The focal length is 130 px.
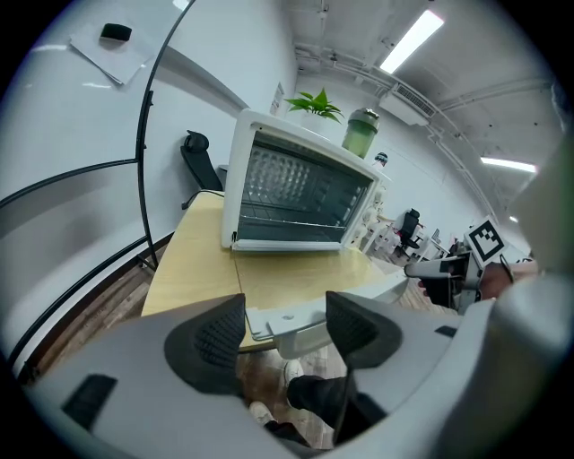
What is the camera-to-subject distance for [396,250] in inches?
116.53

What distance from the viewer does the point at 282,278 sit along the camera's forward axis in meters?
0.272

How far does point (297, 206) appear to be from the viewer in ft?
1.831

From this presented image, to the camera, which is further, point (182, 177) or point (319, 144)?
point (182, 177)

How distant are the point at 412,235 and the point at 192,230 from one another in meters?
4.170

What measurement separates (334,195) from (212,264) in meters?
0.418

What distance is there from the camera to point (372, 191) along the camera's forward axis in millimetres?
327

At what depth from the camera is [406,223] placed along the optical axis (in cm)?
277.1

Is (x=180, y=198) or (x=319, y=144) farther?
(x=180, y=198)

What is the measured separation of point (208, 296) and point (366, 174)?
41.8 cm

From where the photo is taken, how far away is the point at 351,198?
38.1 centimetres

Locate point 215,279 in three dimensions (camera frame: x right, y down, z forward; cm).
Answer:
(-12.8, 9.6, 22.0)

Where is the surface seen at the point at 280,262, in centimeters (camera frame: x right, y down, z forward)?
(-1.3, 8.4, 31.1)

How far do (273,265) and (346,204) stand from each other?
0.933ft

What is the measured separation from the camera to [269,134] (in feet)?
0.620

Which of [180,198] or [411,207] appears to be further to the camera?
[411,207]

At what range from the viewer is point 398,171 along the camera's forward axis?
101.49 inches
